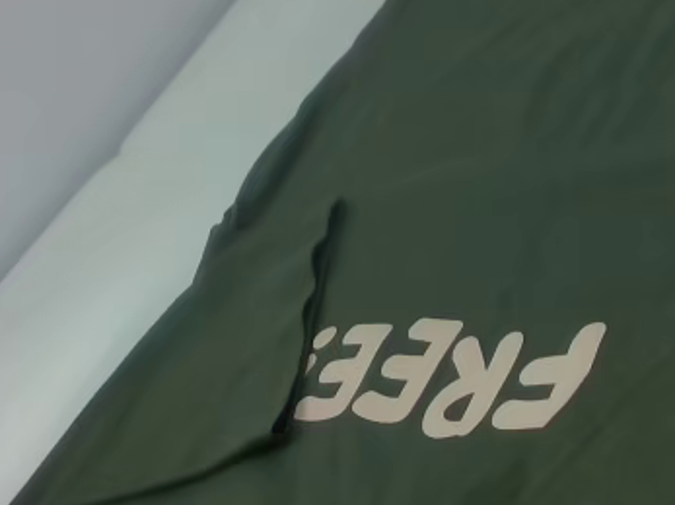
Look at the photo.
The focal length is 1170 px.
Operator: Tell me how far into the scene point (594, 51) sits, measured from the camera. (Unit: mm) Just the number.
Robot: 561
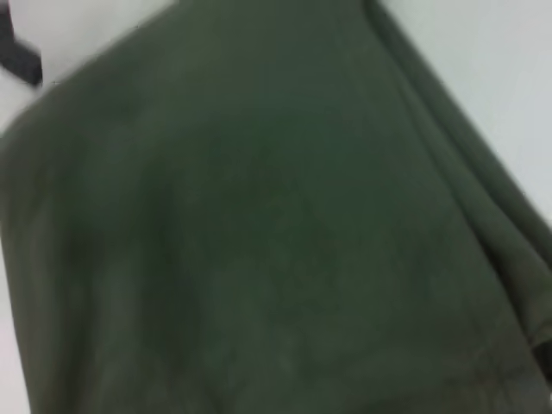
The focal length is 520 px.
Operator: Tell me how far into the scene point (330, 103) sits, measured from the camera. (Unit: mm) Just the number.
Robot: 268
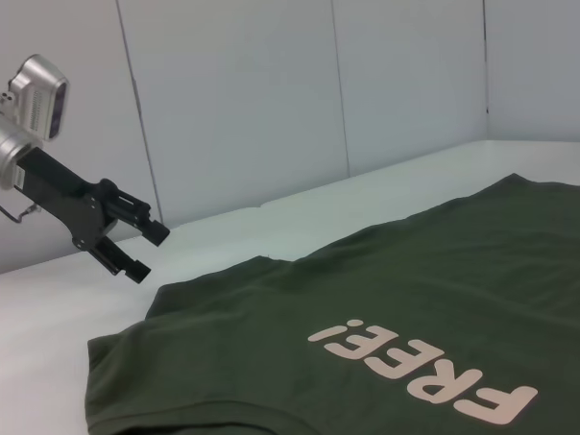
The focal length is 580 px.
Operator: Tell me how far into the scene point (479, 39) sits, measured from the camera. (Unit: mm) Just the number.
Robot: 1181
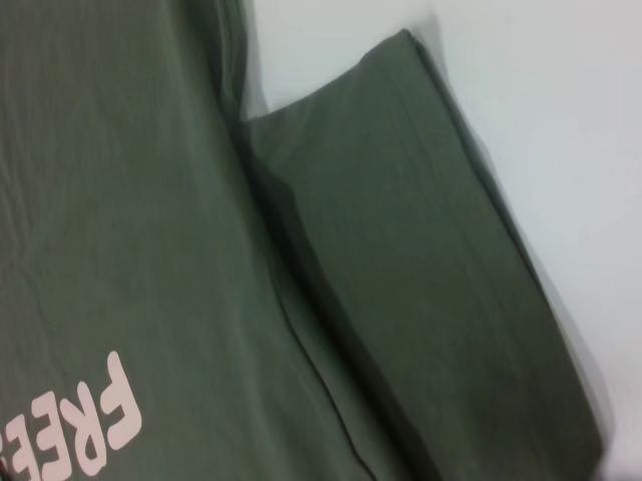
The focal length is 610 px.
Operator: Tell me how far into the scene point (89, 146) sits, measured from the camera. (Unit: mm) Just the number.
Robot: 341
